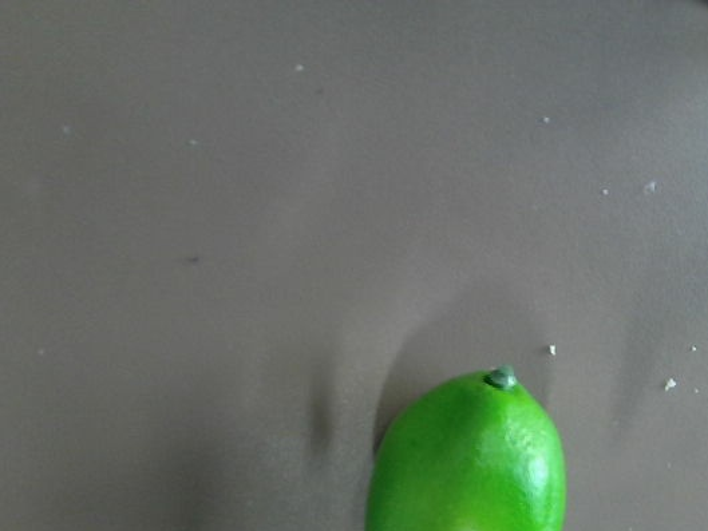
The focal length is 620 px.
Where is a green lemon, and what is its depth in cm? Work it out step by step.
Position in the image: (465, 508)
Edges: (368, 497), (564, 497)
Size in the image = 564 - 368 = 196 px
Physical size ≈ 5.2 cm
Depth = focal length · physical size / size in the image = 620 · 5.2 / 196 = 16.4 cm
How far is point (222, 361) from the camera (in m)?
0.182
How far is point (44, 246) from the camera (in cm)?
16.8
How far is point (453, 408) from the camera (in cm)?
15.8
